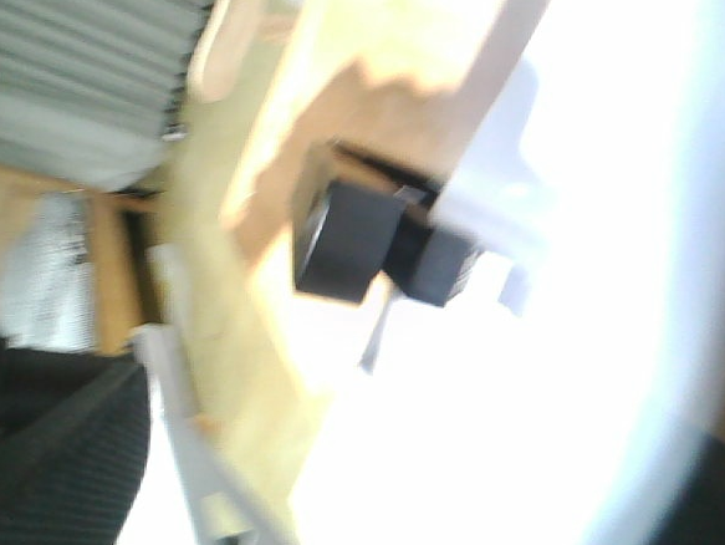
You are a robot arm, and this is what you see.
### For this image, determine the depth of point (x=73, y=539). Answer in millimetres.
76

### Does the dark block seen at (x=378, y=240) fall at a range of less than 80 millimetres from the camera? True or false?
False.

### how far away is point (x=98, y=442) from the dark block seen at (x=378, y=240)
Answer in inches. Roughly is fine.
3

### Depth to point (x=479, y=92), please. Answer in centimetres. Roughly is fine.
27

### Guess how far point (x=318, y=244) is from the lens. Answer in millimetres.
144

